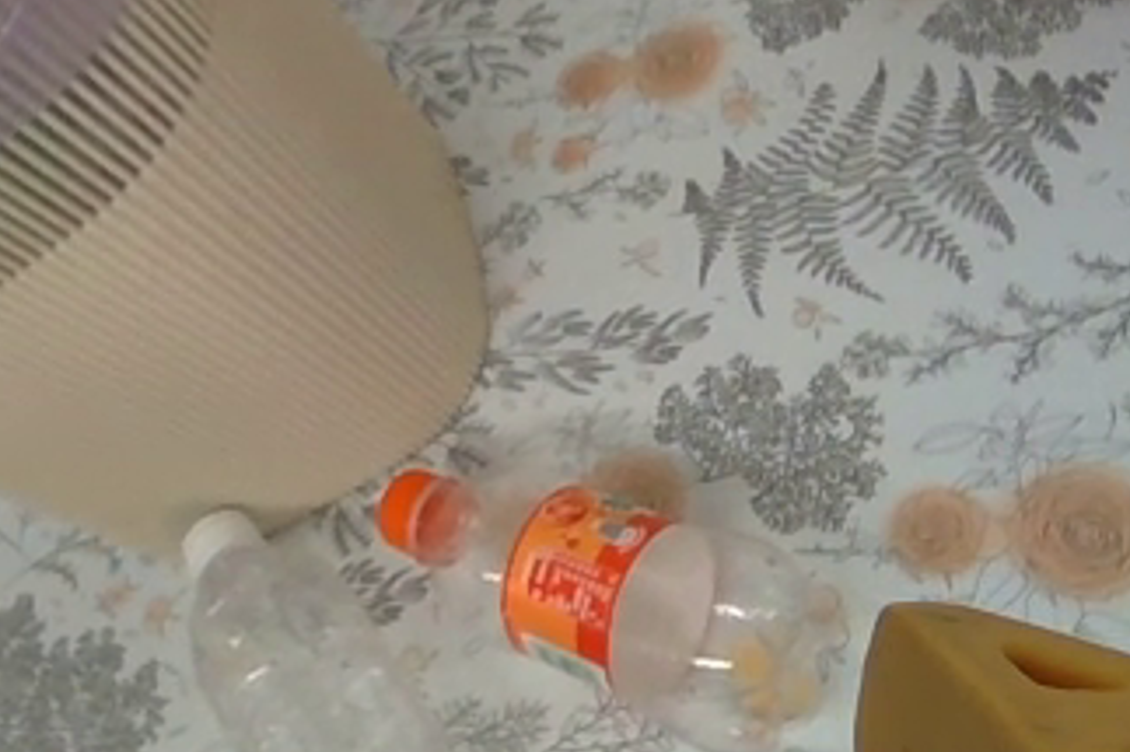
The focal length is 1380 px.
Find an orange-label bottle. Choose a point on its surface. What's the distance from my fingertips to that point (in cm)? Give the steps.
Where the fingertips would meet: at (400, 681), depth ≈ 9.4 cm
Orange-label bottle: at (578, 547), depth ≈ 42.3 cm
Forward = object depth − fingertip depth = 42.3 − 9.4 = 32.9 cm
Right of the fingertips ≈ 5.7 cm
Down from the fingertips ≈ 7.9 cm
Total distance = √(forward² + right² + down²) = √(32.9² + 5.7² + 7.9²) = 34.3 cm
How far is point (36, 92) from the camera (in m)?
0.39
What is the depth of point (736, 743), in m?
0.41
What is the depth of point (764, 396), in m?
0.48
